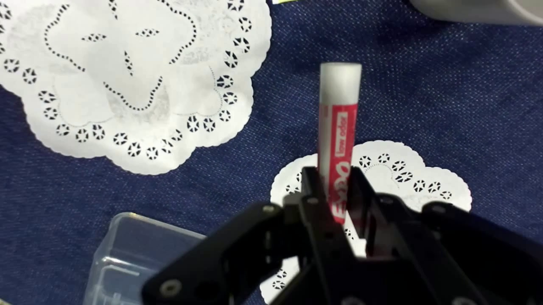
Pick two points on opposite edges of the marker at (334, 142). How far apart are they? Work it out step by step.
Real size ≈ 1.7 cm
Edge pixels: (318, 142), (353, 143)
Size in the image = √((353 − 318)² + (143 − 142)²) = 35 px
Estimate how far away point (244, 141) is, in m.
0.290
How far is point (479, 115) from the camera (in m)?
0.296
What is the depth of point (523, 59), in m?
0.278
